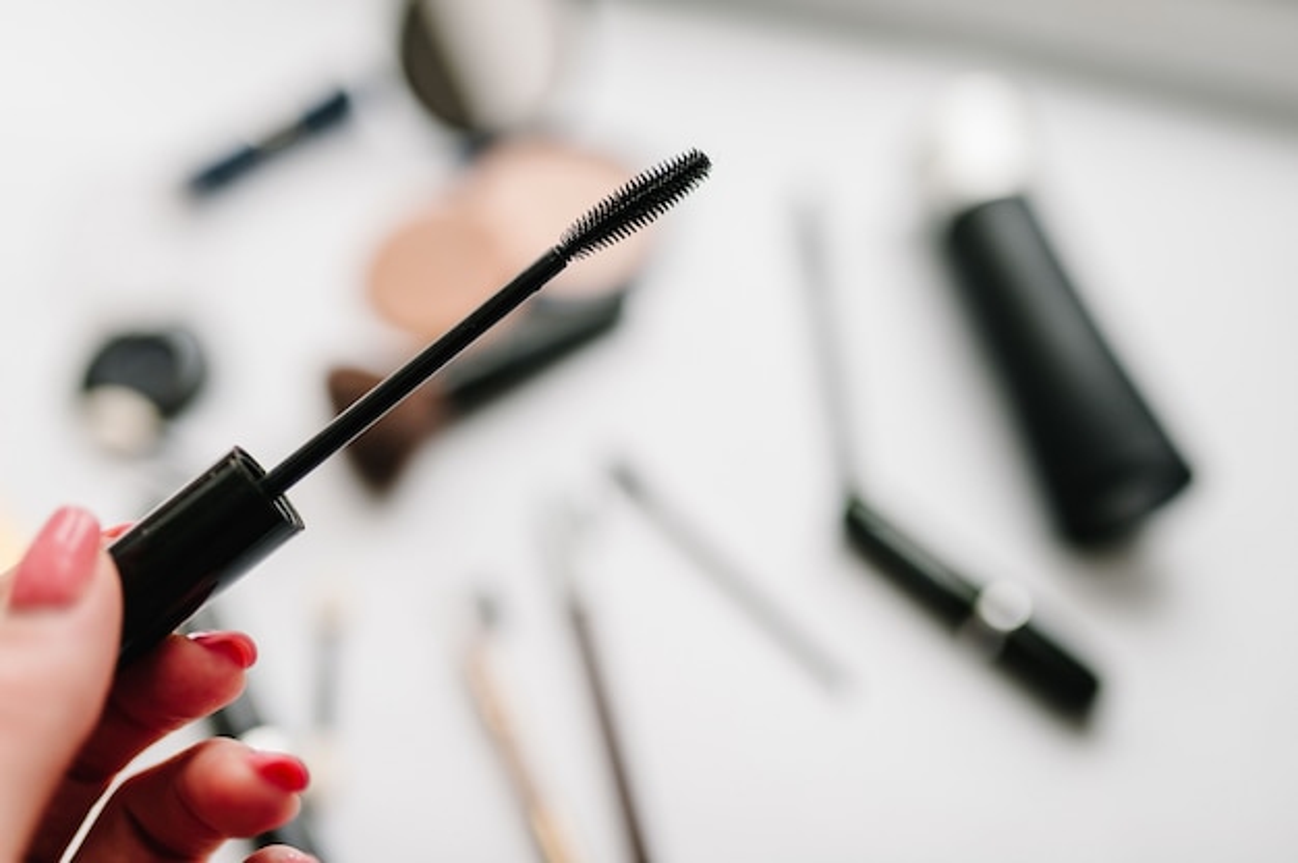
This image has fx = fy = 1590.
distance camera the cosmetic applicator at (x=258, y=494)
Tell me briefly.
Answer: Roughly 0.199 m from the viewpoint.
